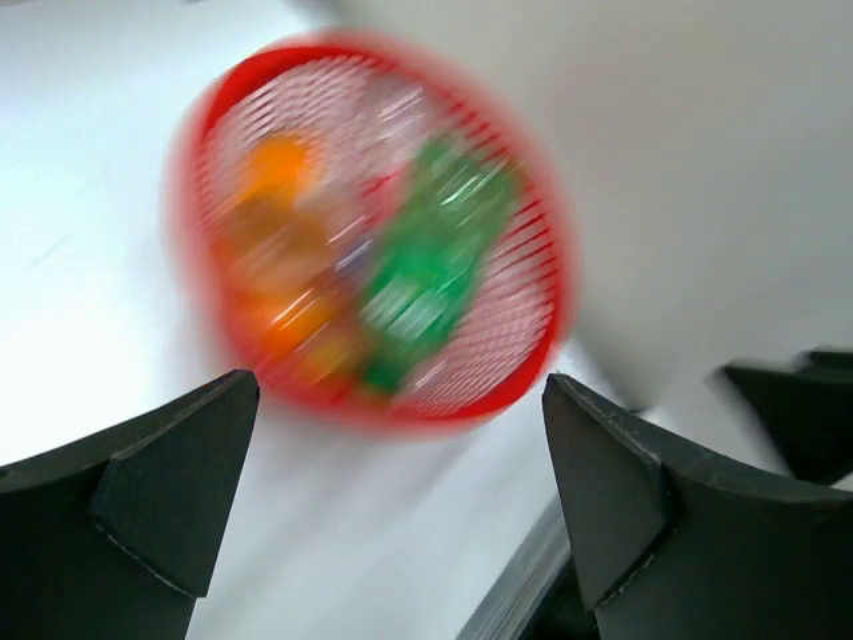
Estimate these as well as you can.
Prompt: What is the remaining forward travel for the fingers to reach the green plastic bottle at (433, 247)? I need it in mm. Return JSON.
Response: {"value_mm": 179}

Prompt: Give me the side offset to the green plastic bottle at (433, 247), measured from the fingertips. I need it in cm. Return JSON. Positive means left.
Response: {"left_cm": -1.6}

